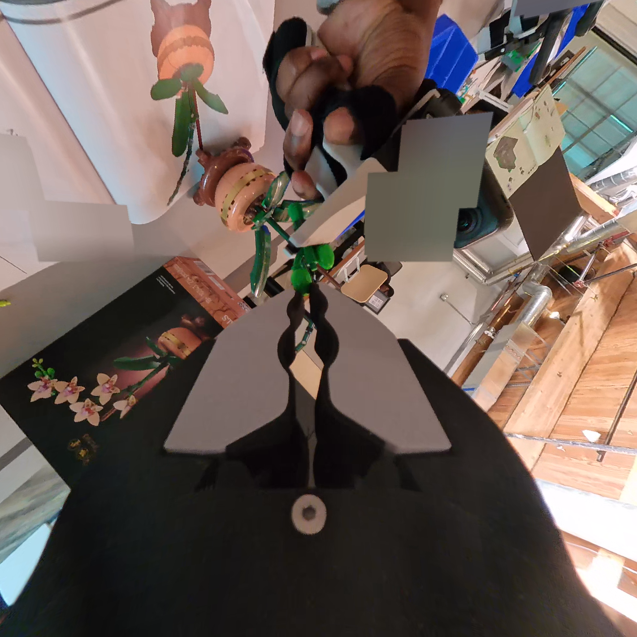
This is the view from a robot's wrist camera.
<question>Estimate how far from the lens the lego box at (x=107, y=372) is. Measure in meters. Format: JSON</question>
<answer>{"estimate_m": 0.350}</answer>
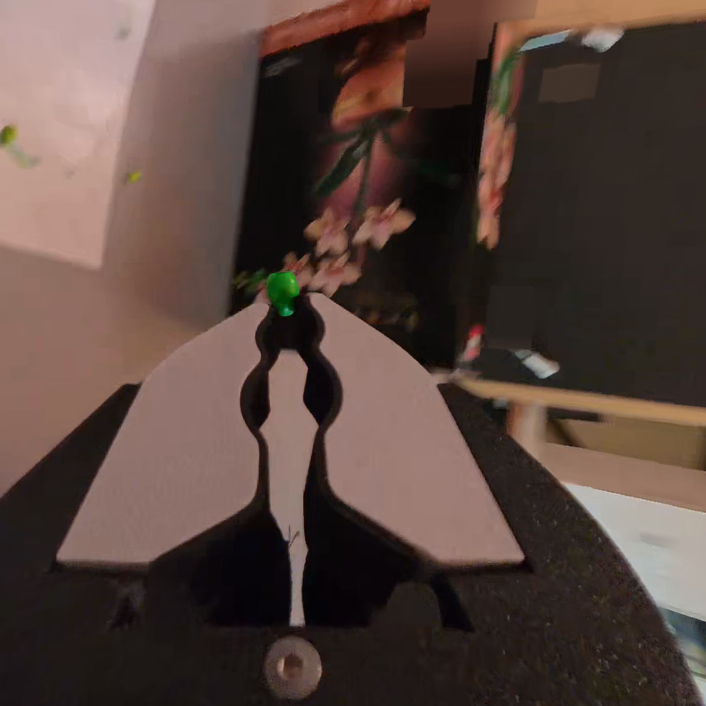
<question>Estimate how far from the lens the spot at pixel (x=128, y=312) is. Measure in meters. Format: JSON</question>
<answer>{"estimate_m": 0.291}</answer>
